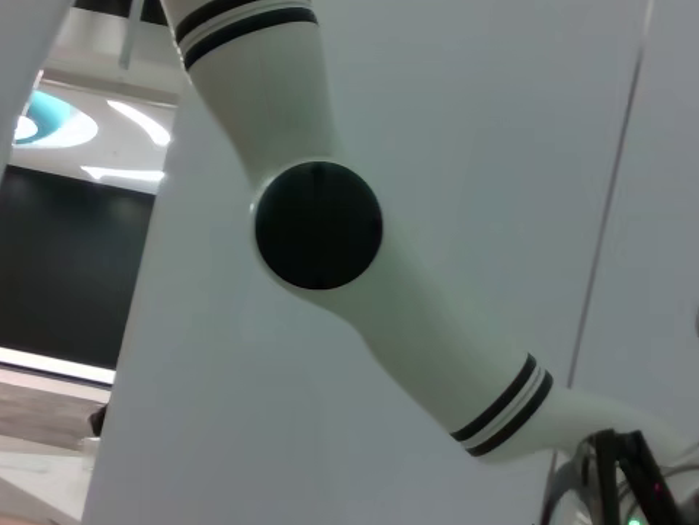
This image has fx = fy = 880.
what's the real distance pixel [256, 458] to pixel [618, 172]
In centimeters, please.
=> ~40.3 centimeters
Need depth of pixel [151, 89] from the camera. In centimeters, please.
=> ~395.1 centimeters
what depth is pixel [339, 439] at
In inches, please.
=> ~30.0 inches
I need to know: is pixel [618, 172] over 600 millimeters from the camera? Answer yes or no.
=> yes
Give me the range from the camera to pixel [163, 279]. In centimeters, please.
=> ~78.2 centimeters
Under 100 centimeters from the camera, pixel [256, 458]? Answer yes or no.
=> yes
